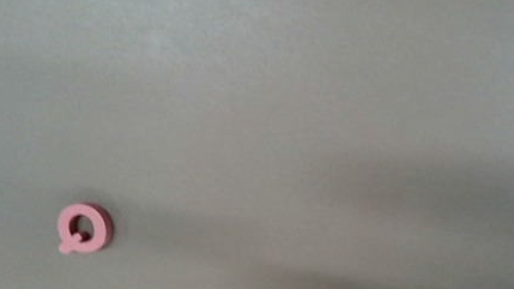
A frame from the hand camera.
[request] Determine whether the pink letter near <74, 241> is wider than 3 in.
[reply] No.
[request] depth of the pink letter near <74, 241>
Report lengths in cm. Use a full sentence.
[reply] The camera sees the pink letter near <74, 241> at a depth of 29.3 cm.
